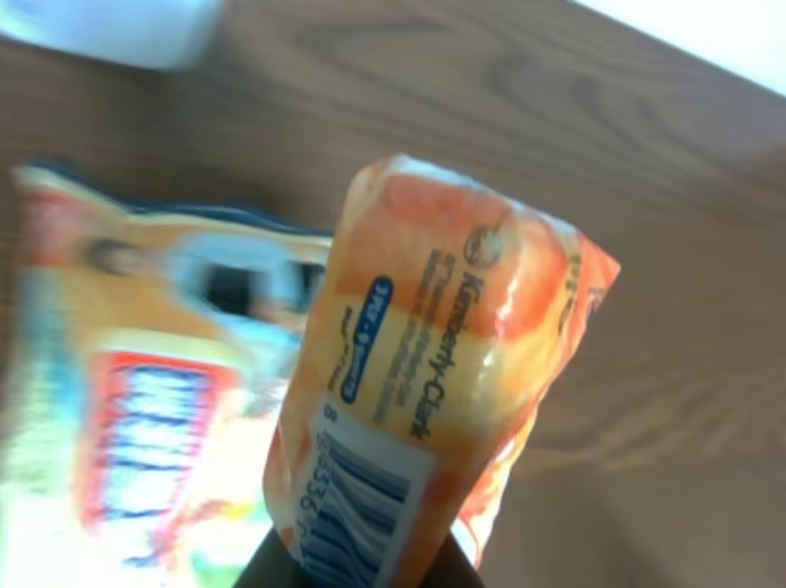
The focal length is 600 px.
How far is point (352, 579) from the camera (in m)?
0.074
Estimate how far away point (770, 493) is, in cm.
48.5
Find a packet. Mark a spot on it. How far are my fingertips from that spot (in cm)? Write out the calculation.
Where the fingertips would meet: pixel (339, 541), depth ≈ 9.5 cm
Packet: pixel (464, 286), depth ≈ 6.5 cm
Forward = object depth - fingertip depth = 6.5 - 9.5 = -3.0 cm
Right of the fingertips ≈ 1.4 cm
Down from the fingertips ≈ -3.9 cm
Total distance = √(forward² + right² + down²) = √((-3.0)² + 1.4² + (-3.9)²) = 5.1 cm
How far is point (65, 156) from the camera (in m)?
0.253
